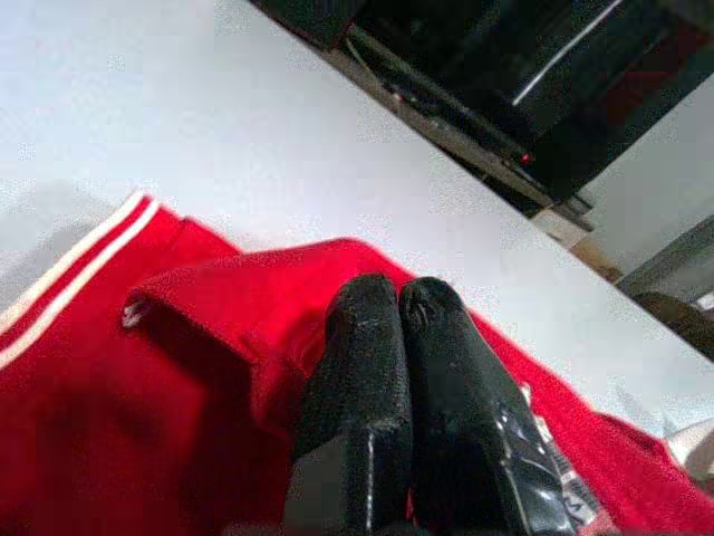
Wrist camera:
The picture puts the spot at x=614, y=402 at a depth of 39.1 cm.
The segment joining the spot at x=614, y=402 and the spot at x=83, y=292 has a length of 41.3 cm.
Comparing the spot at x=223, y=134 with the spot at x=41, y=318, the nearer to the camera is the spot at x=41, y=318.
In the real scene, the spot at x=404, y=414 and the spot at x=105, y=408 are separated by 8.5 cm, point to point.
The distance separating the spot at x=407, y=295 and the spot at x=223, y=134 is roughly 23.8 cm.
